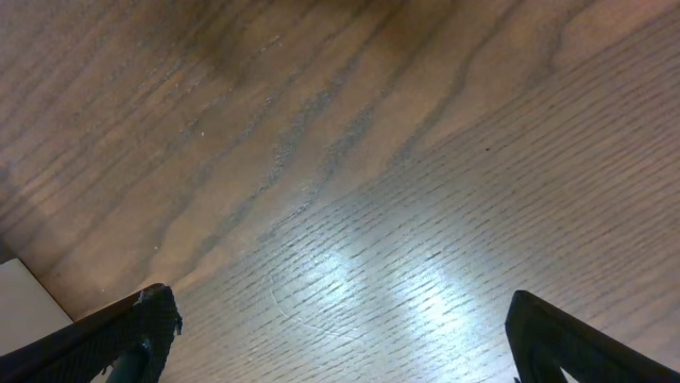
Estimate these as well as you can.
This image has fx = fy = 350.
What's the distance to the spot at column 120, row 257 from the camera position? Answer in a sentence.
Looking through the camera, the spot at column 120, row 257 is about 0.186 m away.

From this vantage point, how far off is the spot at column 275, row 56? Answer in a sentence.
From where the picture was taken, the spot at column 275, row 56 is about 0.149 m away.

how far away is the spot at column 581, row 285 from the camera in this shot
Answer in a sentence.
From where the picture was taken, the spot at column 581, row 285 is about 0.179 m away.

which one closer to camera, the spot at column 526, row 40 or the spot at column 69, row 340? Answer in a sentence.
Comparing the spot at column 526, row 40 with the spot at column 69, row 340, the nearer to the camera is the spot at column 69, row 340.

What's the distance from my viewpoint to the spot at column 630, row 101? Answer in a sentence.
The depth of the spot at column 630, row 101 is 0.148 m.

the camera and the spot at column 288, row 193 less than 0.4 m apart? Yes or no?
yes

